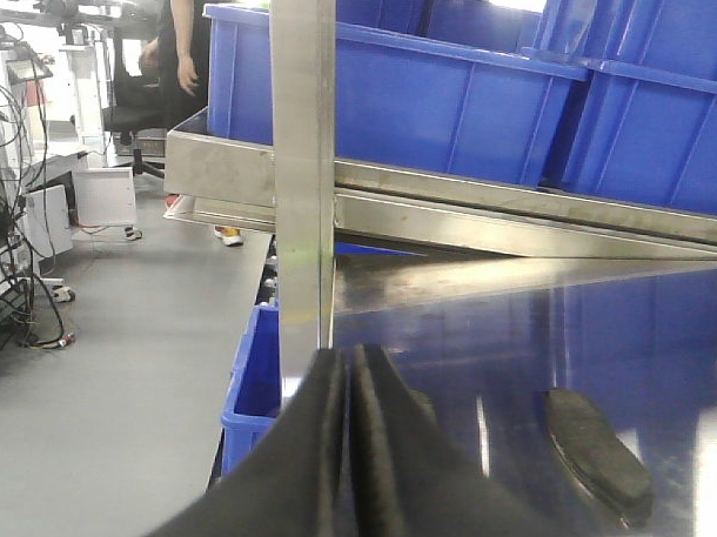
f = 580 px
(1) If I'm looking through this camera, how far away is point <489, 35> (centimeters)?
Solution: Looks like 122 cm.
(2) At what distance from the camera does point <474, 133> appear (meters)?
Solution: Maybe 0.74 m.
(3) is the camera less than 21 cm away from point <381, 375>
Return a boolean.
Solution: True
